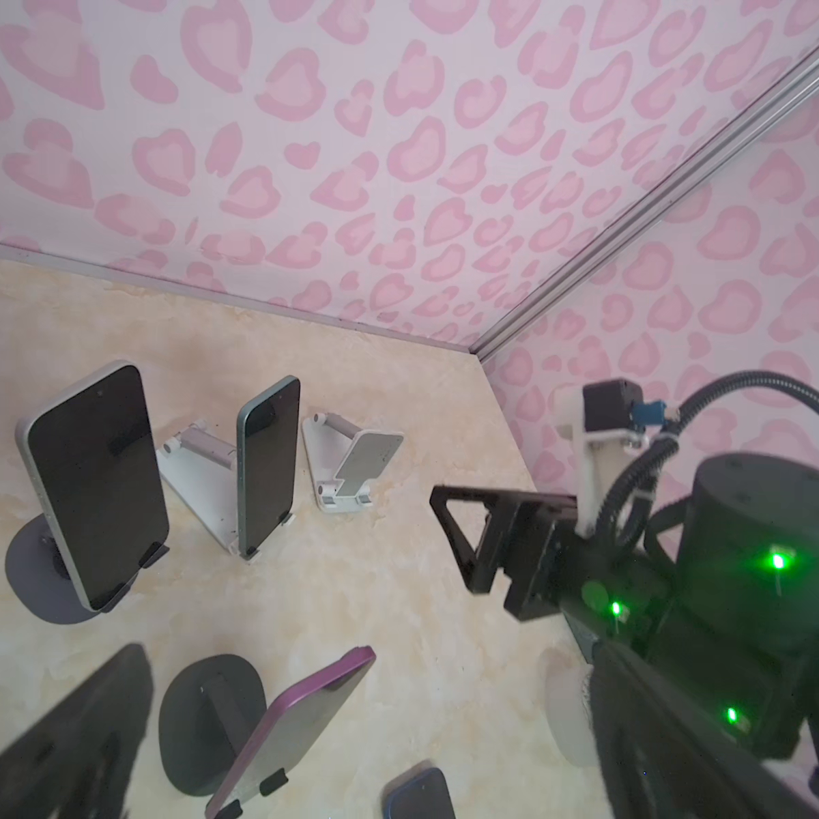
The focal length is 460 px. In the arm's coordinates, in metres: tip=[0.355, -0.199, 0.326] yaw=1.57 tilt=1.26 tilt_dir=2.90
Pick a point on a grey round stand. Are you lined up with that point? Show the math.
Grey round stand: at (34, 567)
Spot straight below the gripper: (73, 775)
Gap right in the image ≈ -0.067 m
Gap up in the image ≈ 0.109 m
Image right, in the arm's axes = (cos(yaw), sin(yaw)) = (cos(1.57), sin(1.57)) = (0.001, 1.000)
Image up, in the arm's axes = (-sin(yaw), cos(yaw)) = (-1.000, 0.001)
Move = gap right × image right + gap up × image up = -0.067 × (0.001, 1.000) + 0.109 × (-1.000, 0.001) = (-0.109, -0.067) m
Goal = tip + move = (0.355, -0.199) + (-0.109, -0.067) = (0.246, -0.266) m
Distance to move = √((-0.109)² + (-0.067)²) = 0.128 m
Lined up (within 0.02 m)? 0.128 ≥ 0.02, so no
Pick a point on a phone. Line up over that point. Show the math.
Phone: at (84, 441)
Spot straight below the gripper: (73, 775)
Gap right in the image ≈ -0.069 m (measured parallel to the ground, though from here the point appears right of the landing spot)
Gap up in the image ≈ 0.123 m
Image right, in the arm's axes = (cos(yaw), sin(yaw)) = (cos(1.57), sin(1.57)) = (0.001, 1.000)
Image up, in the arm's axes = (-sin(yaw), cos(yaw)) = (-1.000, 0.001)
Move = gap right × image right + gap up × image up = -0.069 × (0.001, 1.000) + 0.123 × (-1.000, 0.001) = (-0.123, -0.069) m
Goal = tip + move = (0.355, -0.199) + (-0.123, -0.069) = (0.232, -0.268) m
Distance to move = √((-0.123)² + (-0.069)²) = 0.141 m
Lined up before moving (within 0.02 m)? 0.141 ≥ 0.02, so no
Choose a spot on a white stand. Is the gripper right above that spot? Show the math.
White stand: at (353, 450)
Spot straight below the gripper: (73, 775)
Gap right in the image ≈ 0.148 m
Gap up in the image ≈ 0.248 m
Image right, in the arm's axes = (cos(yaw), sin(yaw)) = (cos(1.57), sin(1.57)) = (0.001, 1.000)
Image up, in the arm's axes = (-sin(yaw), cos(yaw)) = (-1.000, 0.001)
Move = gap right × image right + gap up × image up = 0.148 × (0.001, 1.000) + 0.248 × (-1.000, 0.001) = (-0.248, 0.148) m
Goal = tip + move = (0.355, -0.199) + (-0.248, 0.148) = (0.107, -0.051) m
Distance to move = √((-0.248)² + 0.148²) = 0.289 m
Lined up (within 0.02 m)? 0.289 ≥ 0.02, so no
